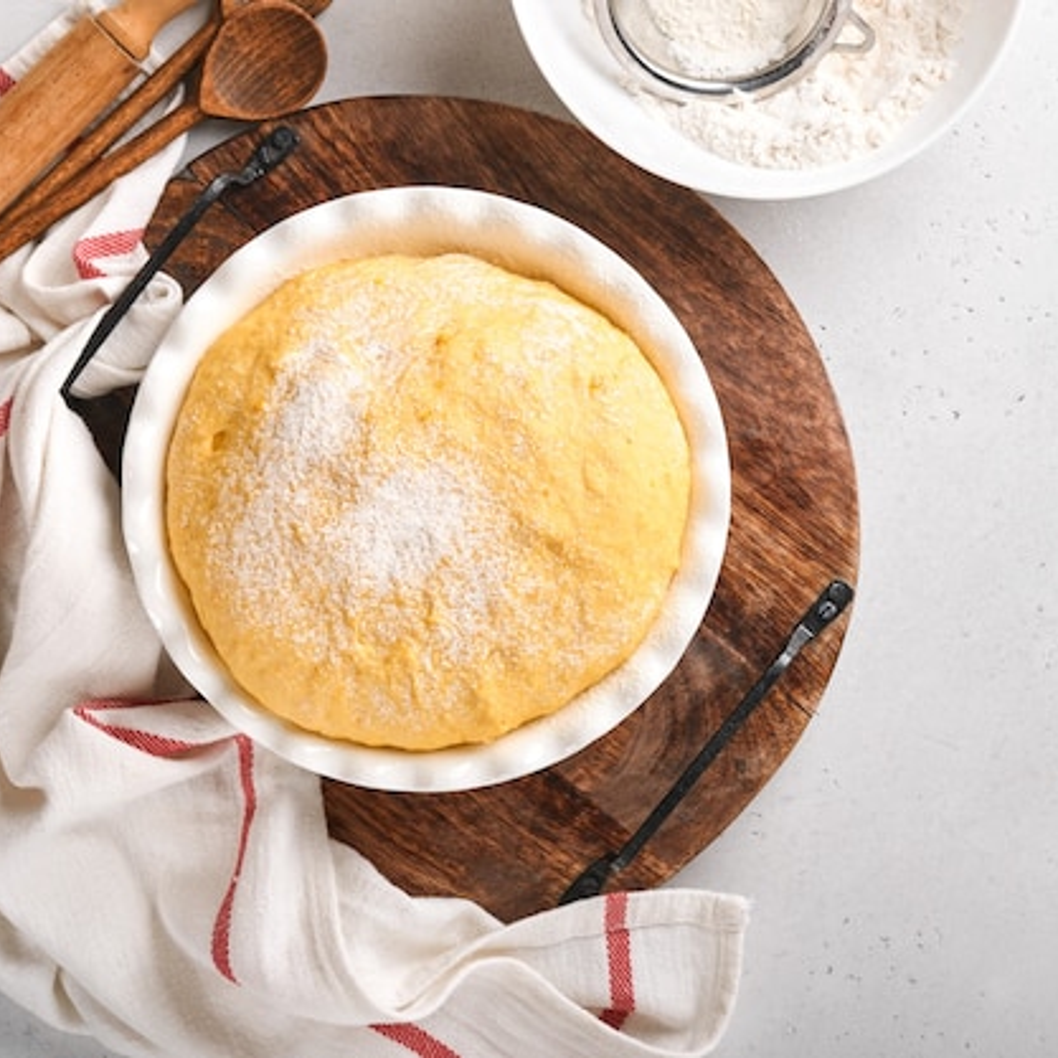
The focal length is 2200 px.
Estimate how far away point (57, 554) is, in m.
1.007
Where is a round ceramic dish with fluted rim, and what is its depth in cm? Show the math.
Position in the image: (516, 254)
Edges: (394, 189), (470, 787)
Size in the image = sqrt((470 - 394)^2 + (787 - 189)^2) = 603 px
True size: about 27.0 cm
Depth = focal length * true size / size in the image = 2200 * 27.0 / 603 = 98.5 cm
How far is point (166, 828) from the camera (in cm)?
105.2
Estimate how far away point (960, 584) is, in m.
1.129
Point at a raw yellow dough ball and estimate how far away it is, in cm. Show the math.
Position in the image: (422, 498)
Edges: (168, 518), (686, 483)
Size in the image = sqrt((686 - 168)^2 + (518 - 483)^2) = 519 px
True size: about 22.6 cm
Depth = focal length * true size / size in the image = 2200 * 22.6 / 519 = 95.8 cm
